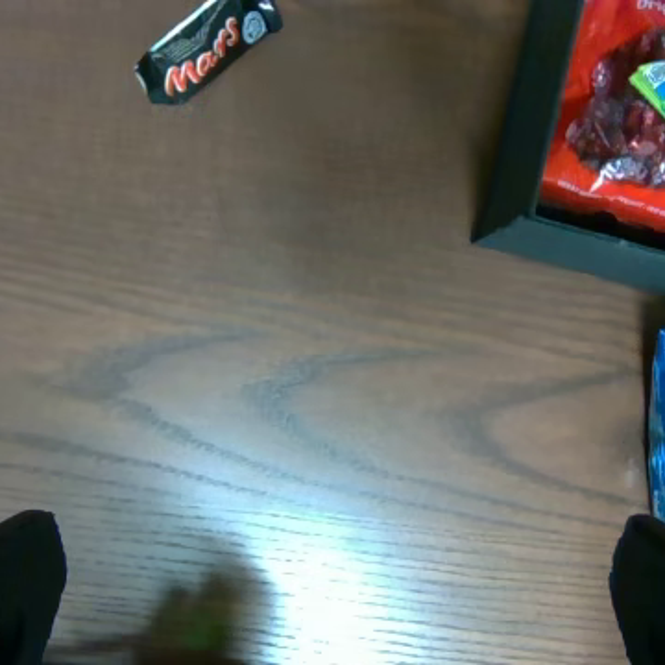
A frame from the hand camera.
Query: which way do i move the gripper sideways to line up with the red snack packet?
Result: right
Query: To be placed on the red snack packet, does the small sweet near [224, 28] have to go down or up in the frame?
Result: down
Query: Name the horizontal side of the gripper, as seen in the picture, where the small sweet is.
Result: left
